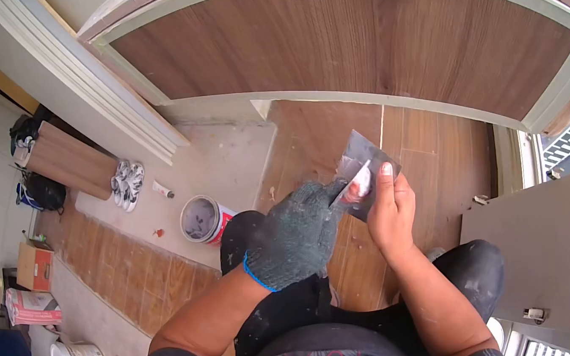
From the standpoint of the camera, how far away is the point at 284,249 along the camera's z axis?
0.936ft

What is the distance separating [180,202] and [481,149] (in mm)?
1298

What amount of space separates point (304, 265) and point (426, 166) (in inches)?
30.72

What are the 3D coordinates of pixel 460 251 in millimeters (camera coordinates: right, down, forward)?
(315, 127, 374)

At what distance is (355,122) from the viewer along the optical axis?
1.760 feet

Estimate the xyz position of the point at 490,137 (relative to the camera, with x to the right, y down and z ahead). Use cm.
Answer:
(82.0, -18.7, 79.4)

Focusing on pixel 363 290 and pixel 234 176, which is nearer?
pixel 363 290

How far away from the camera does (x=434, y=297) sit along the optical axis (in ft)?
0.935

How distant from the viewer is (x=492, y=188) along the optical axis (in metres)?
0.739

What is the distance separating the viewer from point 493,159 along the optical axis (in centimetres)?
75.1

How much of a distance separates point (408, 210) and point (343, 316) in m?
0.247

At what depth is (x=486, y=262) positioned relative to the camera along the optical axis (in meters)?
0.320

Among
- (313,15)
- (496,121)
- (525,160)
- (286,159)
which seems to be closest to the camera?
(313,15)

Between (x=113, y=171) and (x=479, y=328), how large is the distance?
173.2cm

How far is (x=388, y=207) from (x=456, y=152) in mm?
758

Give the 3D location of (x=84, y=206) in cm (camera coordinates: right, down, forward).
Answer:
(-142.2, 15.9, 141.7)

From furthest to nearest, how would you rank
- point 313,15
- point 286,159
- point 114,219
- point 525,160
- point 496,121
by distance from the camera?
point 114,219 > point 286,159 > point 525,160 > point 496,121 > point 313,15

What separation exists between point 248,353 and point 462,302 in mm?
413

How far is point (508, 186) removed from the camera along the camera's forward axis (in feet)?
2.042

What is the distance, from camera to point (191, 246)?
3.400 ft

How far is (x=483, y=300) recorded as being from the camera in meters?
0.298

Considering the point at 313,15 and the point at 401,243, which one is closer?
the point at 313,15
